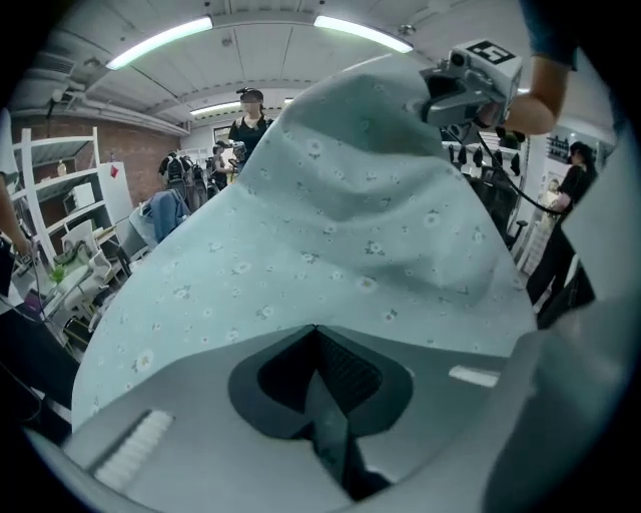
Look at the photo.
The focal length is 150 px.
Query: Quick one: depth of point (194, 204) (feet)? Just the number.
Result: 11.0
